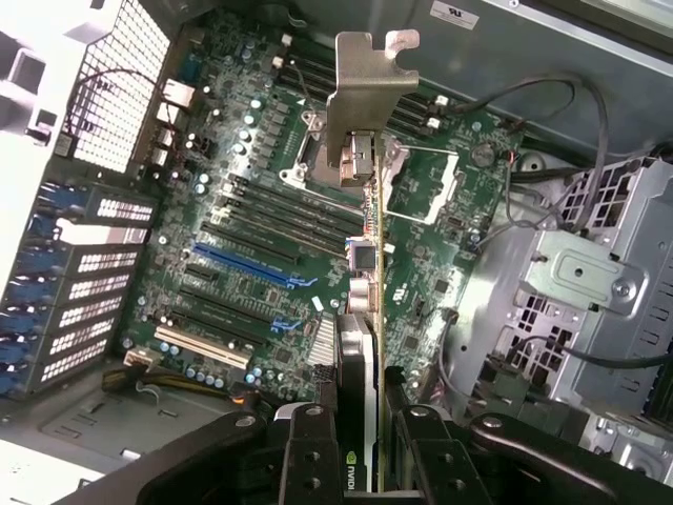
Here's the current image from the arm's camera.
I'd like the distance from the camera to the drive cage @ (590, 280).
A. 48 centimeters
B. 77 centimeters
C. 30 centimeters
C.
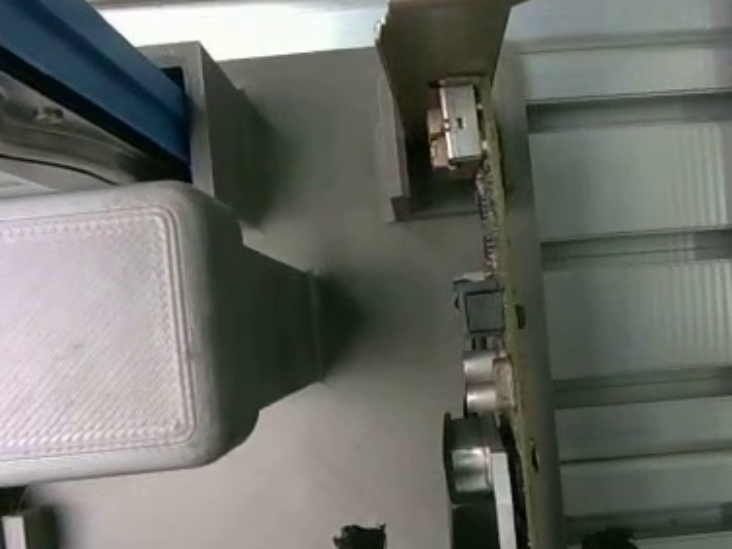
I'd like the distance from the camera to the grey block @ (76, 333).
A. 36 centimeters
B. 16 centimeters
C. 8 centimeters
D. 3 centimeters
C.
